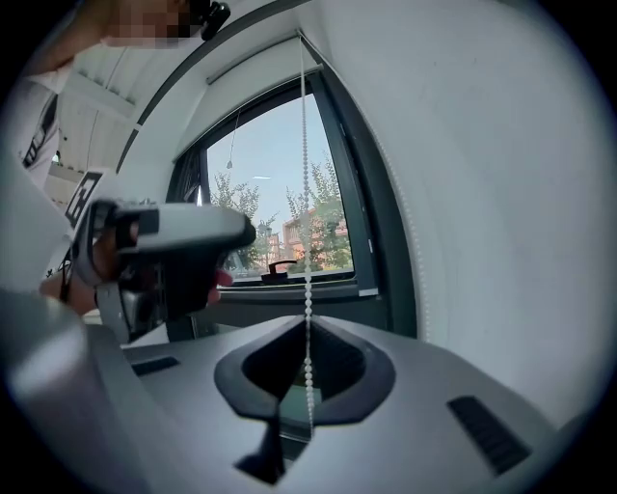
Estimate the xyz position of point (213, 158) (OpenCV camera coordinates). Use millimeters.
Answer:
(-499, -449, 620)

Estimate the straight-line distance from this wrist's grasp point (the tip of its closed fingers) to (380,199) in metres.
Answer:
0.199

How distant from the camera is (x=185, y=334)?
0.440m

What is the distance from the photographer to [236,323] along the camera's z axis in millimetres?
324

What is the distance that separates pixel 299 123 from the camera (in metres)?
0.472

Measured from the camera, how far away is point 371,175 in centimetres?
21.8

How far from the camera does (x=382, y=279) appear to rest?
22.6cm

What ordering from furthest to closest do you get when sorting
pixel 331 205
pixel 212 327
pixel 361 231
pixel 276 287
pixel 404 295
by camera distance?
pixel 212 327 > pixel 331 205 > pixel 276 287 > pixel 361 231 > pixel 404 295

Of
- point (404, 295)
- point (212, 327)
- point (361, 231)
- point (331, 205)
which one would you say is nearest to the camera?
point (404, 295)

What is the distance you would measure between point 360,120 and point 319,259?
41.4 centimetres

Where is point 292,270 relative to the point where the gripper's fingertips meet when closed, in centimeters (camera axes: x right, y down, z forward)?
(-5.5, 4.7, 43.7)

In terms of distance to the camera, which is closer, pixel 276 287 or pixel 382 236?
pixel 382 236

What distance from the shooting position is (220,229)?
0.092m

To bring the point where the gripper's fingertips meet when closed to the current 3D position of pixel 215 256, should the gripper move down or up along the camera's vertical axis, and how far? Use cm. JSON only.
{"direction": "up", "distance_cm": 4.4}

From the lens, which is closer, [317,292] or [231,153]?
[317,292]

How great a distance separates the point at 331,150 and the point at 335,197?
193mm

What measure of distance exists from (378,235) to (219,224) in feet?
0.711

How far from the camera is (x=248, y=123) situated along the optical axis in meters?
0.539

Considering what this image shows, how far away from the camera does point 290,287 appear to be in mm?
292

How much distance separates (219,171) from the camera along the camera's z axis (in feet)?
2.005

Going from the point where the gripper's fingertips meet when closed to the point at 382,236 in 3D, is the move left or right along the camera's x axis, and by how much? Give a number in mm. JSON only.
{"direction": "right", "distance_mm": 116}

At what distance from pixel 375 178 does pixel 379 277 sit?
6.48 inches

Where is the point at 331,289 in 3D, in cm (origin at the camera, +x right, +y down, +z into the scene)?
(4.0, 8.1, 25.0)

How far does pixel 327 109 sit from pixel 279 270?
0.554 m

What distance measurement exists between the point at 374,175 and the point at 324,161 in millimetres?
307

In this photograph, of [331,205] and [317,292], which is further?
[331,205]

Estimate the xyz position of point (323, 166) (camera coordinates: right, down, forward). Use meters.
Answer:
(0.050, -0.269, 0.467)
